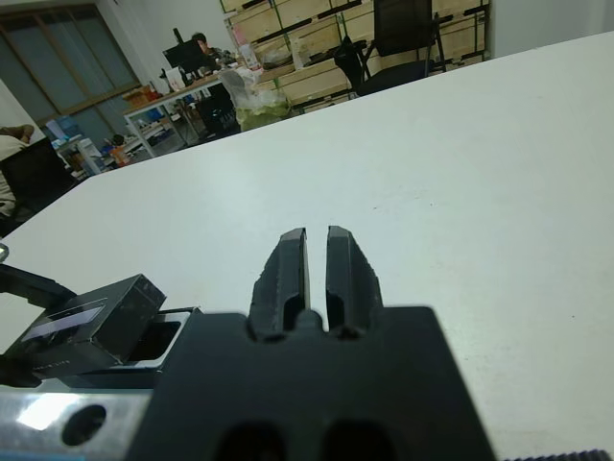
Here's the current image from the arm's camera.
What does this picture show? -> A dark two-fingered gripper points out over a mostly empty white surface, with a cluttered desk, chairs, wooden crates and people in the room behind it.
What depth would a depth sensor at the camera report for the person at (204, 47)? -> Around 3.34 metres
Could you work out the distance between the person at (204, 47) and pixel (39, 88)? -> Around 2.20 metres
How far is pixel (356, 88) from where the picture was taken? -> Around 2.11 metres
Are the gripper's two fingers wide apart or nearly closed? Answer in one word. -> Closed
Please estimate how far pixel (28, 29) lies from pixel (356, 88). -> Around 4.33 metres
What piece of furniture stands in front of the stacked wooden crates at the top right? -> A black chair
